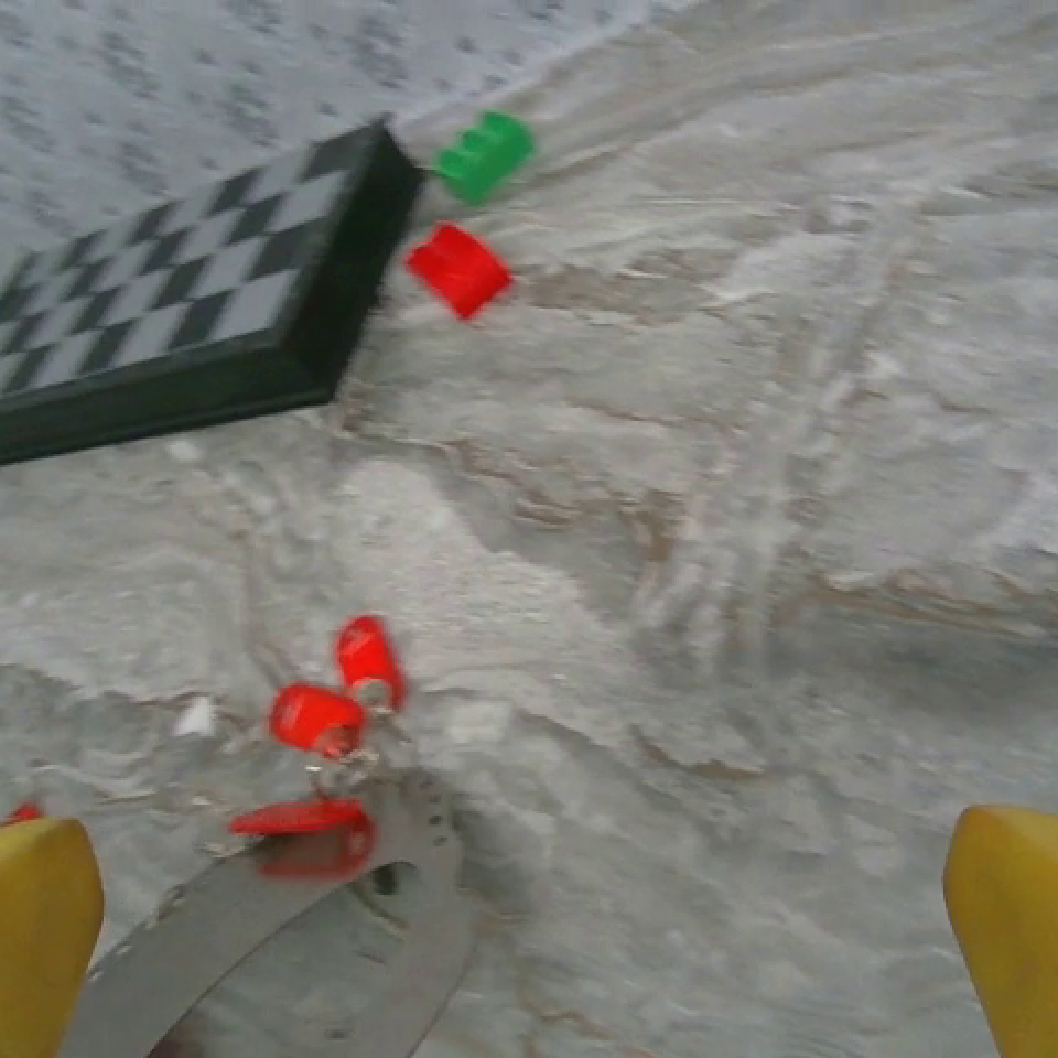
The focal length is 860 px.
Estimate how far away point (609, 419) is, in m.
0.330
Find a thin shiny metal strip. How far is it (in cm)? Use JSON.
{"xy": [214, 920], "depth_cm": 27.0}
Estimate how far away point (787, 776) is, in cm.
22.7
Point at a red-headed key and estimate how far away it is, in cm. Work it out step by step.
Pixel: (366, 660)
Endpoints: (342, 675), (395, 658)
Size in the image = √((395 - 342)² + (675 - 658)²) = 56 px
Real size ≈ 2.0 cm
Distance = focal length × real size / size in the image = 860 × 2.0 / 56 = 30.7 cm
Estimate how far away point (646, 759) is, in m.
0.249
